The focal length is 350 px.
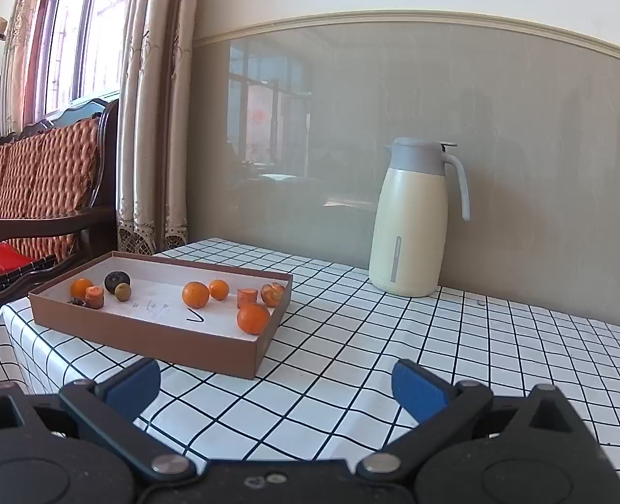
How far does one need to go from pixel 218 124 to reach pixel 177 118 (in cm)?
10.9

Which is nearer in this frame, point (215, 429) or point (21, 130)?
point (215, 429)

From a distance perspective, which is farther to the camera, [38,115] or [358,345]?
[38,115]

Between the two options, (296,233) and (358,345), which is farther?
(296,233)

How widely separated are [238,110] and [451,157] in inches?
21.01

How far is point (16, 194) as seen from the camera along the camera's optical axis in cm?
115.1

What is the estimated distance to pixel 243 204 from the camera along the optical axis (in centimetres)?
88.0

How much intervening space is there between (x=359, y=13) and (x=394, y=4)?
3.24 inches

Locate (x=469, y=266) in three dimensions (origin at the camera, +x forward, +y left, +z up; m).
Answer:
(0.675, -0.324, -0.024)

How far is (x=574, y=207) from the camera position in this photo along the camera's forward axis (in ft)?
1.834

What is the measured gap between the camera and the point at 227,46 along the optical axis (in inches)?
32.10

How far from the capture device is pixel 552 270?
1.961 ft

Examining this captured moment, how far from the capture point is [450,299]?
0.616 meters

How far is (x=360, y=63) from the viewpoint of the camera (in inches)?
27.24

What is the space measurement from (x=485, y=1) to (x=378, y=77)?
1.025 feet

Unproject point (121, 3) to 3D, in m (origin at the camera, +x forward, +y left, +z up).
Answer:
(1.205, 0.833, 1.190)

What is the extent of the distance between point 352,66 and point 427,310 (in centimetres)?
52.2

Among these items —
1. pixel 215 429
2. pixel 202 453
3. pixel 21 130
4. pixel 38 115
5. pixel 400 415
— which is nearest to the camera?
pixel 202 453

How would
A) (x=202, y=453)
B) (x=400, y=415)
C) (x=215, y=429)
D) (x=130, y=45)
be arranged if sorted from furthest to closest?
(x=130, y=45) > (x=400, y=415) > (x=215, y=429) > (x=202, y=453)

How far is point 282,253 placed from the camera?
81.5 centimetres

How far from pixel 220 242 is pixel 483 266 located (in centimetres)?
60.6

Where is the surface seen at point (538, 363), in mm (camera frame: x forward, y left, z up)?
(405, -320, -146)

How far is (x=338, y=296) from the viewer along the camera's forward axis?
0.592 meters
